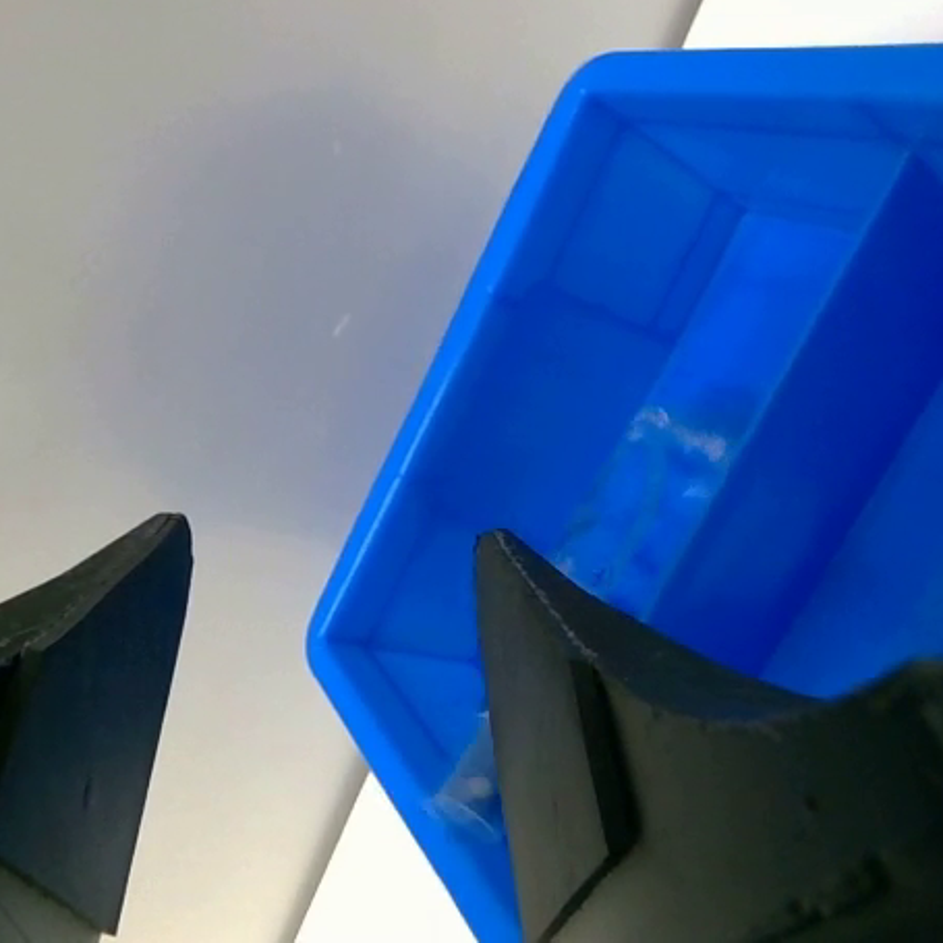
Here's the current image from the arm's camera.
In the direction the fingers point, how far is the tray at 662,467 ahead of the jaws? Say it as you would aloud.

Three inches

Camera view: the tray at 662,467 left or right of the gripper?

Right

